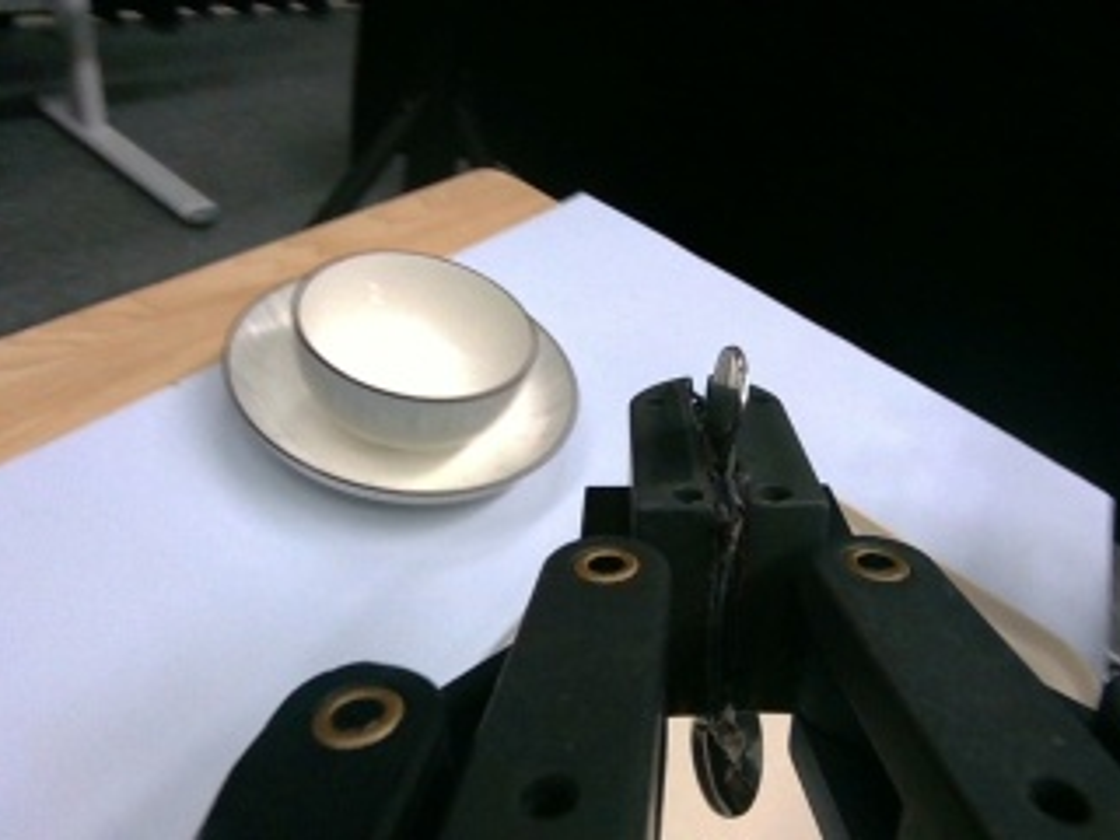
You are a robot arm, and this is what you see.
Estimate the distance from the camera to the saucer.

0.363 m.

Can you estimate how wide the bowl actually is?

0.111 m.

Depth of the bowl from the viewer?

0.408 m.

